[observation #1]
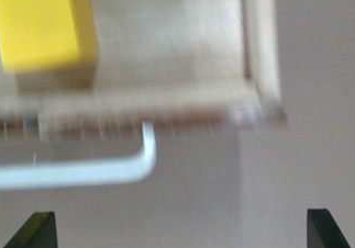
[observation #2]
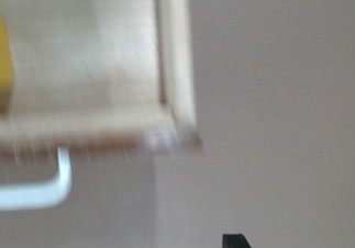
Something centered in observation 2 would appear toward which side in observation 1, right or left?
right
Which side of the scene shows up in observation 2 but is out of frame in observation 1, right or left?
right
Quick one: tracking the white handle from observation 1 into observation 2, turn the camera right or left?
left
